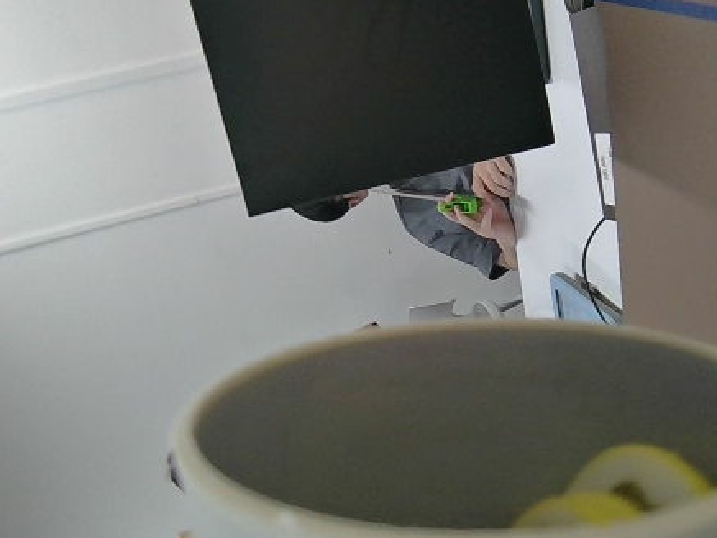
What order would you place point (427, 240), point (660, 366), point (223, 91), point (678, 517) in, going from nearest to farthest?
point (678, 517), point (660, 366), point (223, 91), point (427, 240)

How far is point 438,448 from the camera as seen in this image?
0.469 feet

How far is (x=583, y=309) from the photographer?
112.3 centimetres

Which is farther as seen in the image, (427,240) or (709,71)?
(427,240)

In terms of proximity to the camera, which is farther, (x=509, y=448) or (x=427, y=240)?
(x=427, y=240)

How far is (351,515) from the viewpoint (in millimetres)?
138

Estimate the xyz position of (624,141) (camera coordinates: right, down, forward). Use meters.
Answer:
(0.243, -0.116, 0.681)

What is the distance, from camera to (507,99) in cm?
75.2

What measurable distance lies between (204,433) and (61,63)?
8.560 ft

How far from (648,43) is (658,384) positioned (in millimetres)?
535

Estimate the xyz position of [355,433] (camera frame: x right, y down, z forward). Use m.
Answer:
(-0.001, 0.030, 0.139)

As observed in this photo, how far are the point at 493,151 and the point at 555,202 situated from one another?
1.630 ft

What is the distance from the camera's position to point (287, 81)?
728 millimetres

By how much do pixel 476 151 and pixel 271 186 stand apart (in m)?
0.204

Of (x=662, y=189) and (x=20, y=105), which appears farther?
(x=20, y=105)

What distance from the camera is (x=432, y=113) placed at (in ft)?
2.441

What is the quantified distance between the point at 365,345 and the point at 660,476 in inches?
2.20

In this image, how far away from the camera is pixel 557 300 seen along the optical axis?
3.997 feet

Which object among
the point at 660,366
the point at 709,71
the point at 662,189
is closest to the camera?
the point at 660,366

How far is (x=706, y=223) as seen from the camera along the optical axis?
575 millimetres

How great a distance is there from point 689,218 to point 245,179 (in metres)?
0.400

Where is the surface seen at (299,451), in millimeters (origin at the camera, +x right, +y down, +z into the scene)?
(-10, 32, 132)

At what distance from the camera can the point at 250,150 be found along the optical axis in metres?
0.729
